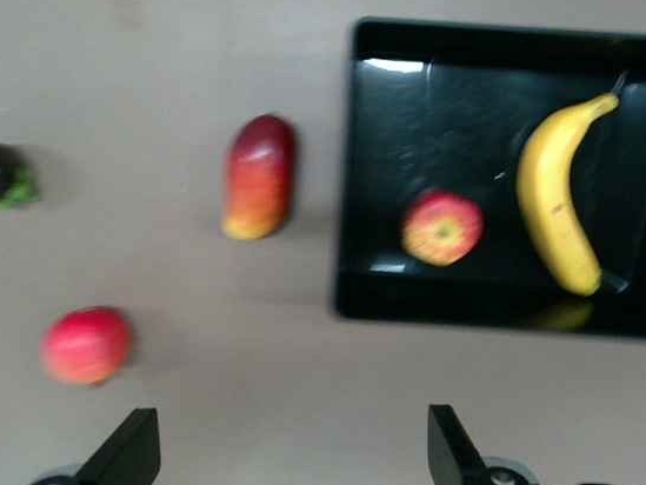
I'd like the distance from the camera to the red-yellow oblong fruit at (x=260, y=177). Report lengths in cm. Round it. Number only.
41
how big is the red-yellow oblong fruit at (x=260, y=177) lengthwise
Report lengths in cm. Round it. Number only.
12
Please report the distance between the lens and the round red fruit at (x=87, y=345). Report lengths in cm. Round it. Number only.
46
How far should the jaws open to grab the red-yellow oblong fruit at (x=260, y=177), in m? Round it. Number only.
0.06
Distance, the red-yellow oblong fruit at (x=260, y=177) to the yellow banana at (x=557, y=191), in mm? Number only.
271
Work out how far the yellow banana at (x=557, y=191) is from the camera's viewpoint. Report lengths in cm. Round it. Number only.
42
